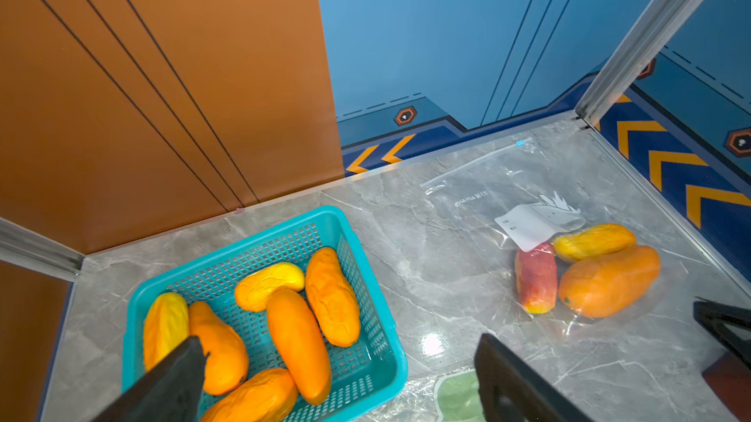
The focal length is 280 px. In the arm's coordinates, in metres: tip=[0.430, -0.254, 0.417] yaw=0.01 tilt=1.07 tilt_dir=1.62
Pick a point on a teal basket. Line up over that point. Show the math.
Teal basket: at (367, 367)
Going straight down, the gripper lands at: (361, 384)
Error right in the picture: about 0.009 m
Error up in the picture: about 0.023 m
Picture right, in the arm's axes = (cos(yaw), sin(yaw)) = (cos(0.01), sin(0.01)) = (1.000, 0.010)
Picture up, in the arm's axes = (-sin(yaw), cos(yaw)) = (-0.010, 1.000)
Move = error right * picture right + error up * picture up = 0.009 * (1.000, 0.010) + 0.023 * (-0.010, 1.000) = (0.009, 0.023) m
New position = tip + move = (0.430, -0.254) + (0.009, 0.023) = (0.439, -0.231) m
Distance to move = sqrt(0.009^2 + 0.023^2) = 0.025 m
Lined up before moving (within 0.02 m)? 0.025 >= 0.02, so no
